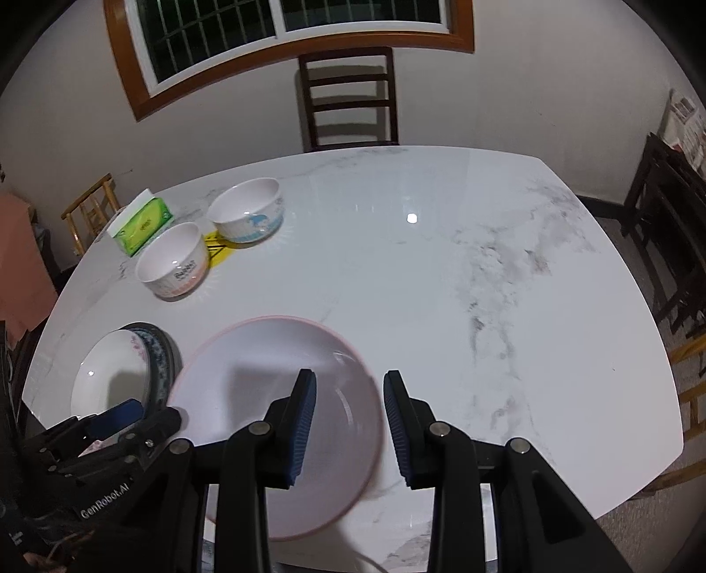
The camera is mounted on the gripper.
(1) what's the real distance the dark wooden chair seen at (348, 97) to the large pink-rimmed bowl seen at (247, 397)
(in m)
Solution: 1.141
(2) what's the real distance the spot at (420, 408) to the spot at (239, 127)
(in m)
Solution: 1.277
(3) what's the real distance the spot at (445, 441) to the spot at (460, 455)
(in m)
Solution: 0.007
(4) what's the real distance the spot at (231, 279) to the spot at (254, 288)
(in m)
Solution: 0.045
(5) Is the dark wooden chair seen at (348, 97) nearer to the point the photo was taken from than the large pink-rimmed bowl seen at (247, 397)? Reply YES or NO.
Solution: NO
(6) Work out how far the spot at (239, 127) is from the camera's viewpoint. (in m)
Solution: 0.933
(7) Give me the depth of the spot at (420, 408). (in m)
Solution: 0.091
(8) How far away from the viewer does the spot at (460, 455) sit, in m?
Solution: 0.062
